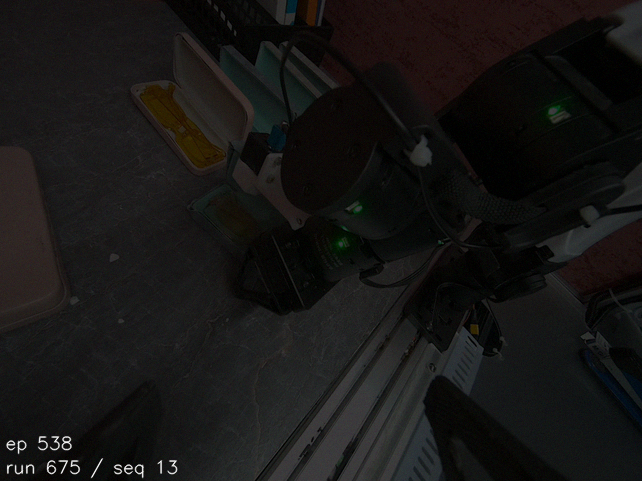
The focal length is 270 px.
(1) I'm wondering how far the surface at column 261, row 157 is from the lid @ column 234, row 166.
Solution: 4.0 centimeters
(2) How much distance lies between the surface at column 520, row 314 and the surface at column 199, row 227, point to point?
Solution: 54.0 centimeters
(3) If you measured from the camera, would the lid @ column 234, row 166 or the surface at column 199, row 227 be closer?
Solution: The lid @ column 234, row 166
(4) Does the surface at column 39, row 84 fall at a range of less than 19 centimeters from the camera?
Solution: No
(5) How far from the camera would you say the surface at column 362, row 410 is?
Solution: 29.7 centimeters
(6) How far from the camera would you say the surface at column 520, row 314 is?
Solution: 50.4 centimeters
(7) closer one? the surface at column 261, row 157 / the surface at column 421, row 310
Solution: The surface at column 261, row 157
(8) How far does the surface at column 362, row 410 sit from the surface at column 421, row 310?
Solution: 15.7 centimeters
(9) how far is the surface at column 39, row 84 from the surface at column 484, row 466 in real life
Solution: 52.9 centimeters
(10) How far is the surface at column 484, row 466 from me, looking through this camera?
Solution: 7.3 centimeters
